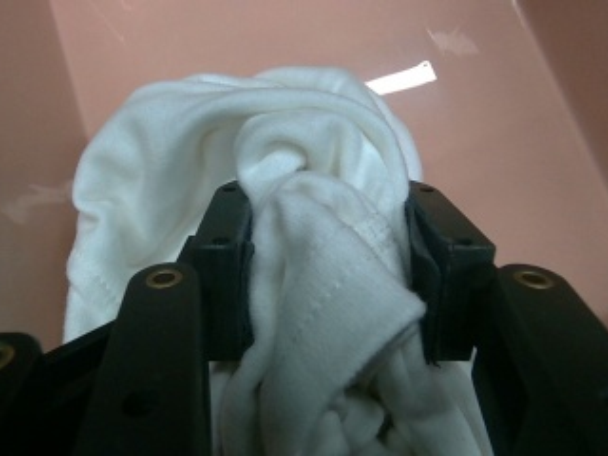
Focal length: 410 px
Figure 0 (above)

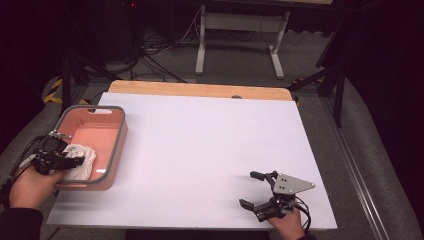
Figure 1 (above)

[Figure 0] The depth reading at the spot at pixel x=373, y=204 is 10 cm.
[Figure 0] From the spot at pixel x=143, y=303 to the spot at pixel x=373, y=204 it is 6 cm.
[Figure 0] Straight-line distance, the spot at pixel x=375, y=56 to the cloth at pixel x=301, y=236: 10 cm.
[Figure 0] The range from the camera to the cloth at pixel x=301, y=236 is 8 cm.
